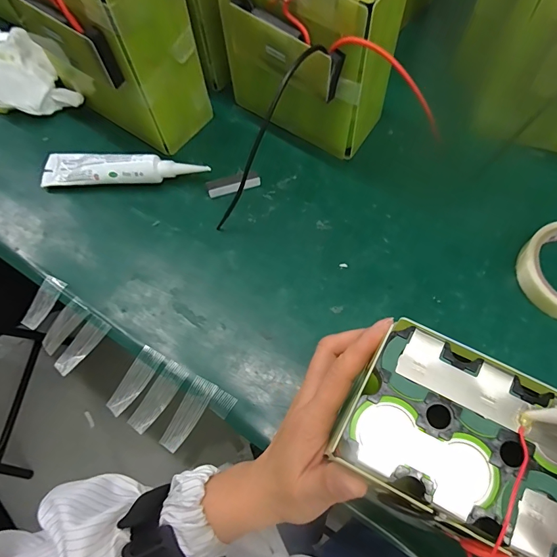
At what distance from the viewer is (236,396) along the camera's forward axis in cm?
30.6

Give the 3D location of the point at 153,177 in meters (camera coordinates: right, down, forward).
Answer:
(-0.117, -0.093, 0.402)

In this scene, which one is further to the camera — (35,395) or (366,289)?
(35,395)

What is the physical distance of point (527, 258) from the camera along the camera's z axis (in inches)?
12.97

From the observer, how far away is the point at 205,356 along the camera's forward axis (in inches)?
12.66

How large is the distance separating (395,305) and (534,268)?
0.126 meters

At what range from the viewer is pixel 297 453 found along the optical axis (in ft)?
0.672

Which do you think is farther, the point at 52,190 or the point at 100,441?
the point at 100,441

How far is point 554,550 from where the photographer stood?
128 millimetres

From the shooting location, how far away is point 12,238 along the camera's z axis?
387 mm

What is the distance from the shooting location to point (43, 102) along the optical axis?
1.470ft

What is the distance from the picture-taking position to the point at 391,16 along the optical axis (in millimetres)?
327

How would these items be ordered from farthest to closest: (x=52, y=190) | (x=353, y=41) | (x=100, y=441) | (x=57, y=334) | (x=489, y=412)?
(x=100, y=441), (x=52, y=190), (x=57, y=334), (x=353, y=41), (x=489, y=412)

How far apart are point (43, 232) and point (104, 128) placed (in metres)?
0.129

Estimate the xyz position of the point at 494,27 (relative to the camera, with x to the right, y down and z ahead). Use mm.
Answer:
(214, -241, 388)

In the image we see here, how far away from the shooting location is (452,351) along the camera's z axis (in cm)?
16.9

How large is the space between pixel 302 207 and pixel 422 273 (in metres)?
0.133

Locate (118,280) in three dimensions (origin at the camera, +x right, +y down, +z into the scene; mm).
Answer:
(-139, 5, 360)

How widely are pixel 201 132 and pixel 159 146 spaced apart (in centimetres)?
5.3

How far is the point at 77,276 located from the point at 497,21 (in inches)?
18.18

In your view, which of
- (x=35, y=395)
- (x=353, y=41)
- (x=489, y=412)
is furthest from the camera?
(x=35, y=395)

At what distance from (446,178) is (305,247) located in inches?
6.53
